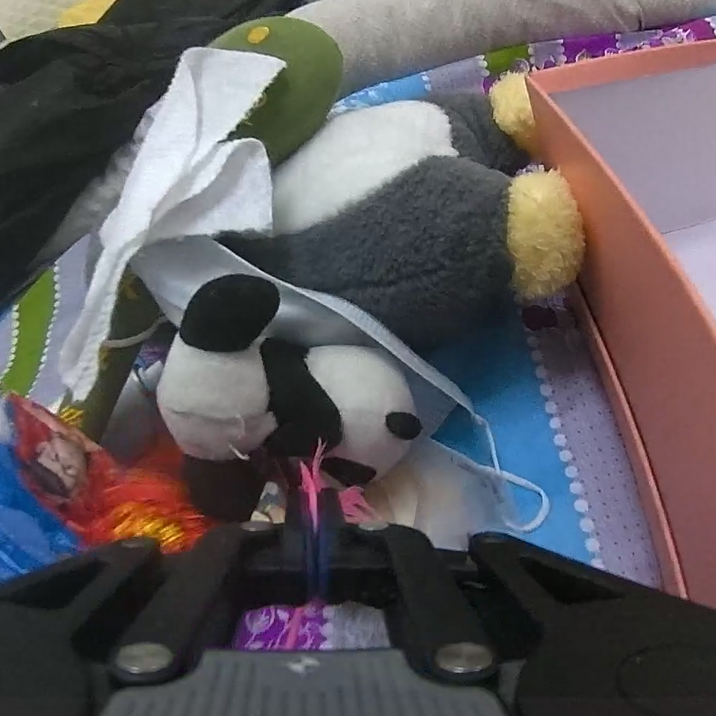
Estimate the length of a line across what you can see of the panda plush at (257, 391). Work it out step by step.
Real size ≈ 9.1 cm
Endpoints: (165, 422), (380, 352)
Size in the image = √((380 - 165)² + (422 - 352)²) = 226 px
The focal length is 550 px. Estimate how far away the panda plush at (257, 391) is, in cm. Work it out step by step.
Distance from the camera = focal length · real size / size in the image = 550 · 9.1 / 226 = 22.1 cm
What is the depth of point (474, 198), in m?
0.203
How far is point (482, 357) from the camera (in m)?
0.270
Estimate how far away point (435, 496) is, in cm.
21.7
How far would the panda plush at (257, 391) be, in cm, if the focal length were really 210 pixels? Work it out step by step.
Distance from the camera = focal length · real size / size in the image = 210 · 9.1 / 226 = 8.5 cm
